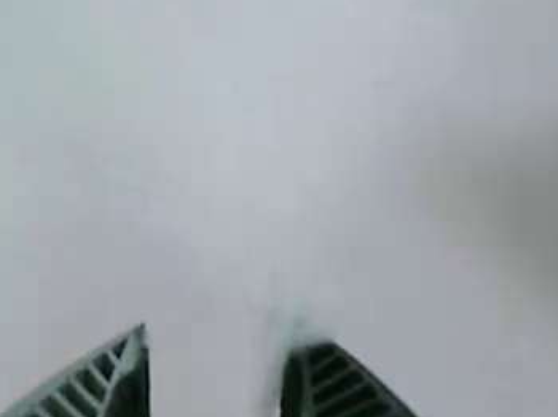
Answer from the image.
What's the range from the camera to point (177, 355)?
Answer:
10.9 in
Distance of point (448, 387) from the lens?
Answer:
10.3 in
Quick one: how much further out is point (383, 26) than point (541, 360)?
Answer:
1.9 in
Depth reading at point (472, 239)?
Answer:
10.9 in
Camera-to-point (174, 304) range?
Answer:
11.1 in
